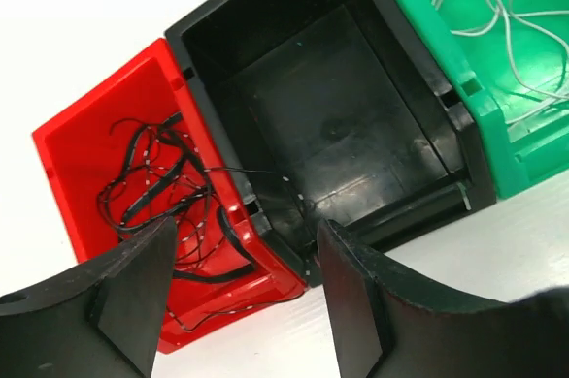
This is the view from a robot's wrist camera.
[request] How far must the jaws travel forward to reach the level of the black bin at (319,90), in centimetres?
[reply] 13.9 centimetres
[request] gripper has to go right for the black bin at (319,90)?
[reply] yes
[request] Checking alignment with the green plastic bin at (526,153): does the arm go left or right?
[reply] right
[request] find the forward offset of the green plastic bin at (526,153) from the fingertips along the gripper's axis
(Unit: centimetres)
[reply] 4.9 centimetres
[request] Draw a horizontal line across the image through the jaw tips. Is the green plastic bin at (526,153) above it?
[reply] yes
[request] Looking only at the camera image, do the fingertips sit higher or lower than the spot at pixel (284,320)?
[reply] higher
